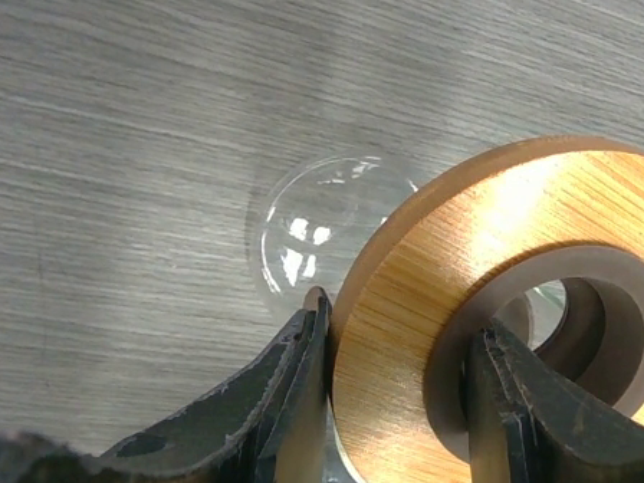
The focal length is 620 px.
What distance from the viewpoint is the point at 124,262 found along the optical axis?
0.881 feet

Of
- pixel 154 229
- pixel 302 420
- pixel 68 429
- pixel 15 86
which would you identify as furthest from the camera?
pixel 68 429

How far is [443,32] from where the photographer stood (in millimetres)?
263

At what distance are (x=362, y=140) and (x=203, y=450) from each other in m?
0.215

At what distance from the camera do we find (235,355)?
29.2 cm

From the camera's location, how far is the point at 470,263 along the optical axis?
118 mm

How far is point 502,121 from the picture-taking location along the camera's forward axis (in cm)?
28.1

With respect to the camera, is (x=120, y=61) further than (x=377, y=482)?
Yes

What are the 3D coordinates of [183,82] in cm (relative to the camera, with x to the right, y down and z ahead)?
(-5.2, -6.2, 25.1)

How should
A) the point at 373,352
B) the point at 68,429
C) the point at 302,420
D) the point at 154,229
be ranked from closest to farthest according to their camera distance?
the point at 302,420
the point at 373,352
the point at 154,229
the point at 68,429

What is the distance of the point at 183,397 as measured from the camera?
0.293 meters

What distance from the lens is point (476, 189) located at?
11.2cm

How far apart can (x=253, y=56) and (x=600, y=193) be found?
17.1 centimetres

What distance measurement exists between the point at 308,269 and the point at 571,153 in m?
0.183

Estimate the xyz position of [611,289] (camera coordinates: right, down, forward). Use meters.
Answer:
(0.064, 0.011, 0.130)

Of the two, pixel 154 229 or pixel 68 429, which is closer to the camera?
pixel 154 229

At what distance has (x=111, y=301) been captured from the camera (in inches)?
10.73

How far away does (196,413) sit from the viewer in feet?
0.284

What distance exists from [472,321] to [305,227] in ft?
0.533

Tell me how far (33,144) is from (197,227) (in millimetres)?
67

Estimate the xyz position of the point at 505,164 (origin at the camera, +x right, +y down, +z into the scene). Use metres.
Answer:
(0.035, -0.015, 0.113)

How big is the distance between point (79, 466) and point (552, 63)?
0.282m

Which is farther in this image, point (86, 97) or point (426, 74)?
point (426, 74)
